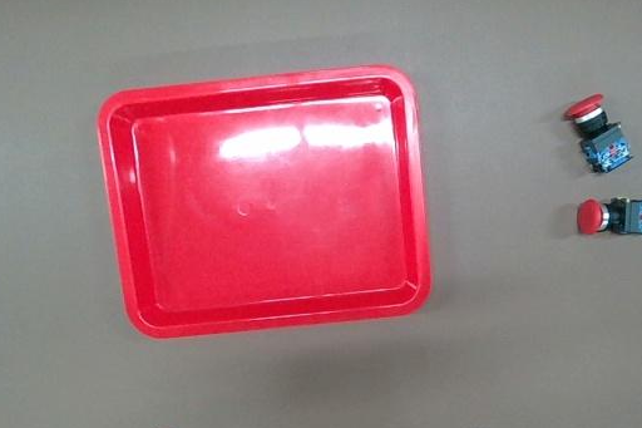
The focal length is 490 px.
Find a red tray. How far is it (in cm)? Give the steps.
Pixel: (268, 203)
Edge pixels: (110, 217), (423, 187)
Apparent size = sqrt((423 - 110)**2 + (217 - 187)**2) = 314 px
Real size ~ 33.0 cm
Distance = focal length * real size / apparent size = 490 * 33.0 / 314 = 51.5 cm
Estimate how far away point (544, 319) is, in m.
0.558
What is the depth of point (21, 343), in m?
0.556
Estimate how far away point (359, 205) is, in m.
0.539
